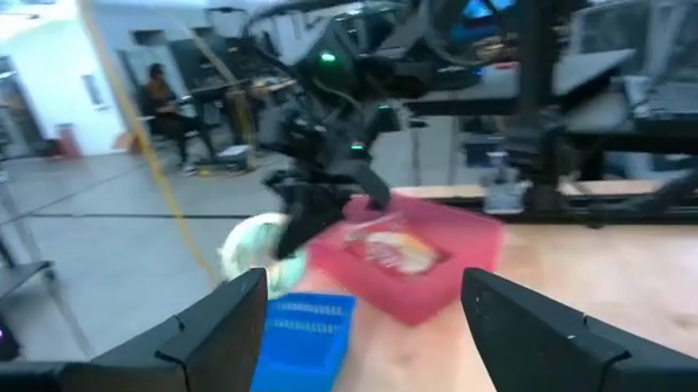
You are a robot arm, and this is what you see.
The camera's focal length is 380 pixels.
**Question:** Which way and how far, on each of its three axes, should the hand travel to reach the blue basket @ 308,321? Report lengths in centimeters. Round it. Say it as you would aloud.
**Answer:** Left by three centimetres, down by twenty-two centimetres and forward by twenty-eight centimetres

